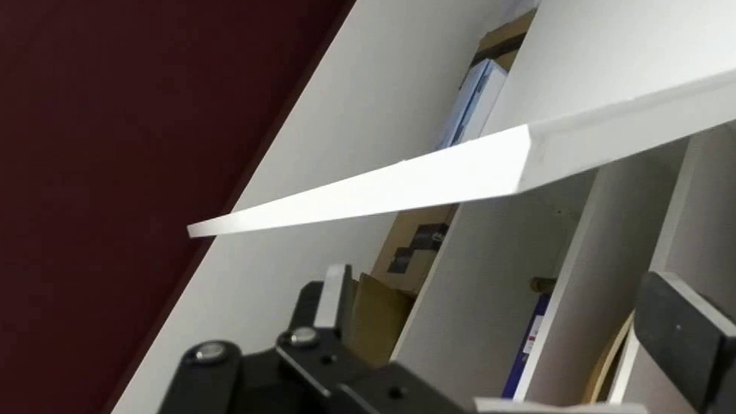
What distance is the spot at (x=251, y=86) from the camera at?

Relative to the camera, the spot at (x=251, y=86) sits at a depth of 1465 mm.

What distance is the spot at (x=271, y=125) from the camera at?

Relative to the camera, the spot at (x=271, y=125) sits at a depth of 1471 mm.

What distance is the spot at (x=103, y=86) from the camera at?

Relative to the camera, the spot at (x=103, y=86) sits at a depth of 1300 mm.

